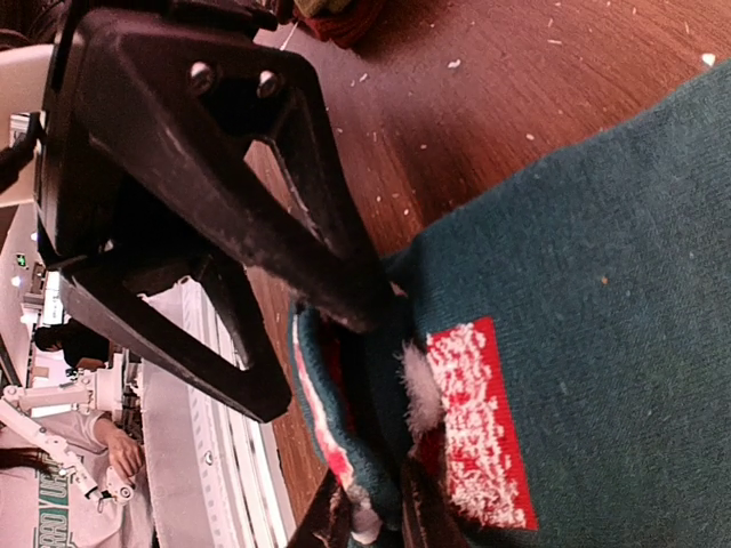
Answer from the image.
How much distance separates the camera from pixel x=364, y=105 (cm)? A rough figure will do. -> Around 14 centimeters.
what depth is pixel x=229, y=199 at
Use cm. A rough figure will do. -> Around 7 centimeters.
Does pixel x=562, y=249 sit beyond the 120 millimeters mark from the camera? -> No.
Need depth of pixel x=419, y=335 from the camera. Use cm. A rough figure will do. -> Around 9 centimeters.
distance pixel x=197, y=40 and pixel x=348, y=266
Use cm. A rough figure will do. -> Around 6 centimeters.
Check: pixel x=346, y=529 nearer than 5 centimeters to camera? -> No.
